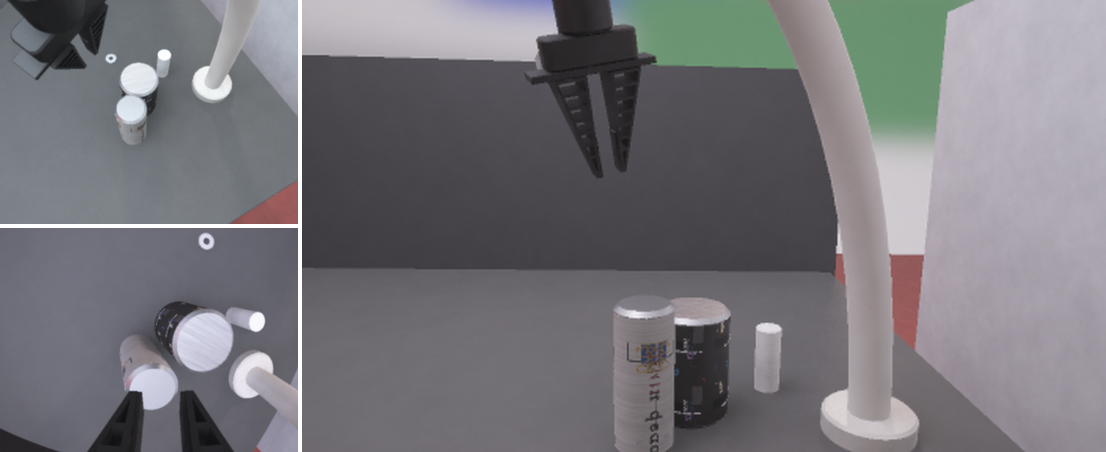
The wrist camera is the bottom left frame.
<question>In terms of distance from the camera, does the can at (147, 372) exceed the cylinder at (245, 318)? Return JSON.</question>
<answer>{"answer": false}</answer>
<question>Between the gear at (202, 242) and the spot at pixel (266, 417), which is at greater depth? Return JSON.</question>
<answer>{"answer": "spot at pixel (266, 417)"}</answer>
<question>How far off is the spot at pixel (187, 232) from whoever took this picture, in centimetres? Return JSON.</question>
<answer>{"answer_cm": 31.1}</answer>
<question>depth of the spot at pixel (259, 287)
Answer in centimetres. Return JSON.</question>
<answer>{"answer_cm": 35.4}</answer>
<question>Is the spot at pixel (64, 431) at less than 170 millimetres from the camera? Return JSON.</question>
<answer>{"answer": false}</answer>
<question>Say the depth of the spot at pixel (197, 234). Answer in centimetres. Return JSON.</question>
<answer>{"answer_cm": 31.4}</answer>
